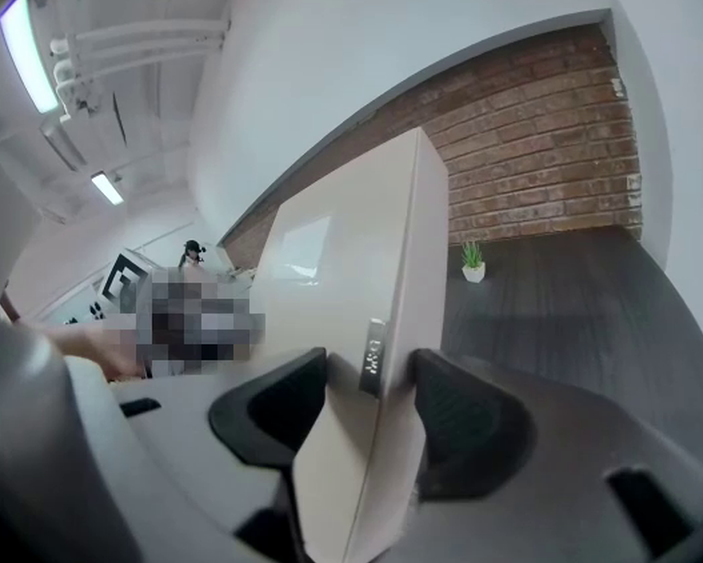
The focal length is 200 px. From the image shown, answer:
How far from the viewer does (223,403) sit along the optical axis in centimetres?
4.8

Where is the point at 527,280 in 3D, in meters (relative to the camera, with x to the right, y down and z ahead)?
(0.465, 0.013, 0.423)

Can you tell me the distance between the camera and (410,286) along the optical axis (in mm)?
98

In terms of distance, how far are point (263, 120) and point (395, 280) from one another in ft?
4.83

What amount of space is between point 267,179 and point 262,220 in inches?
33.08

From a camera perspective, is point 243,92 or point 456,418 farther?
point 243,92

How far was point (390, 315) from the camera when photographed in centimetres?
9.5

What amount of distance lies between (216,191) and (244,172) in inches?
46.67

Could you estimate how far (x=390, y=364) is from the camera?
0.09 m

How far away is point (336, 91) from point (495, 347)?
40.11 inches

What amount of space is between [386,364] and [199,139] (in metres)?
3.35

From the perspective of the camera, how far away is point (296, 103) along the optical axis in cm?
76.5

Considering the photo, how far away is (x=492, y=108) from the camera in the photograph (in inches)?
16.71

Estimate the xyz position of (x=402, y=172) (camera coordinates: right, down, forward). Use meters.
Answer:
(0.031, -0.067, 0.109)

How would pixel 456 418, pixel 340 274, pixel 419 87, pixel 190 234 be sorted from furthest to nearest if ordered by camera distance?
pixel 190 234, pixel 419 87, pixel 340 274, pixel 456 418

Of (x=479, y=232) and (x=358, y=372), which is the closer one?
(x=358, y=372)

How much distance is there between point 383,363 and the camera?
0.09 meters

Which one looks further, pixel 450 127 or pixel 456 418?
pixel 450 127

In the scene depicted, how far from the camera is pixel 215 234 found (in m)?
3.46

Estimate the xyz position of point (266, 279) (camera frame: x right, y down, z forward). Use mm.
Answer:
(-86, -1, 198)

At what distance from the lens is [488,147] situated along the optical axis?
0.51 meters

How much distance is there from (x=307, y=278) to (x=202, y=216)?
492.9 cm

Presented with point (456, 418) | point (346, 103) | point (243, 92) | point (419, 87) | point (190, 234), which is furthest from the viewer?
point (190, 234)
